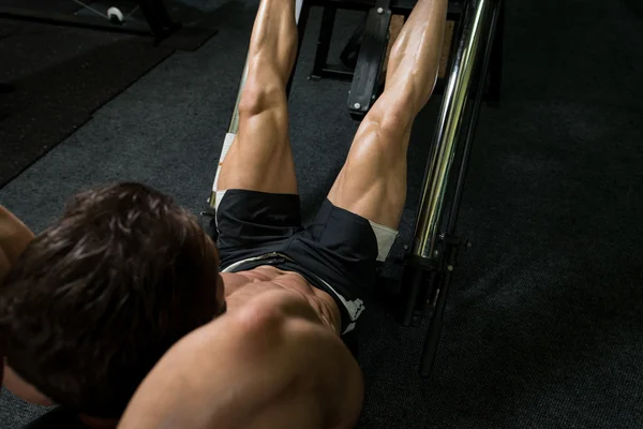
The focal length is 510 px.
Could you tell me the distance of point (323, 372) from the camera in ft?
1.69

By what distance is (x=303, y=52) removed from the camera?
2.45 m

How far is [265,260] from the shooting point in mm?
1098

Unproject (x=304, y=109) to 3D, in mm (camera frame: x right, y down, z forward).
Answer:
(-66, -415, 2043)

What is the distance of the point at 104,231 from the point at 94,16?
2.76 m

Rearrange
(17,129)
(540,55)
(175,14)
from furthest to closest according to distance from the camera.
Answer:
(175,14), (540,55), (17,129)

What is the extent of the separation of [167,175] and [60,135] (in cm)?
53

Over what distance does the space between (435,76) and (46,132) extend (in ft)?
5.00

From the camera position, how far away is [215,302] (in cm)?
54

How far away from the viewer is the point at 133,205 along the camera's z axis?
50cm

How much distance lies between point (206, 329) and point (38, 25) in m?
2.92

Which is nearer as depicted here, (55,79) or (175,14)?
(55,79)

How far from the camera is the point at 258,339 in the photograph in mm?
441

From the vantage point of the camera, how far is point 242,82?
1.35 m

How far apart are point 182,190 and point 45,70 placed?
1.18 meters

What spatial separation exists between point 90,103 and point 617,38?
2.43 m

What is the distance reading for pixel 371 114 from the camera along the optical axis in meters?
1.17

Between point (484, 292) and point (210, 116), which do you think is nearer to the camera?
point (484, 292)

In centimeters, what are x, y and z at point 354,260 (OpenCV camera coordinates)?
(7, 9, 106)

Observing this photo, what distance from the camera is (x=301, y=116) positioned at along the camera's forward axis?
2.01 meters

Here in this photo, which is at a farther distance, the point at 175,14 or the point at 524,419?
the point at 175,14

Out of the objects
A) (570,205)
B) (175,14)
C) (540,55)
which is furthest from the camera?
(175,14)

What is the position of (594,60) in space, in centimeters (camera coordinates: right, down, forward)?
(123, -69, 231)
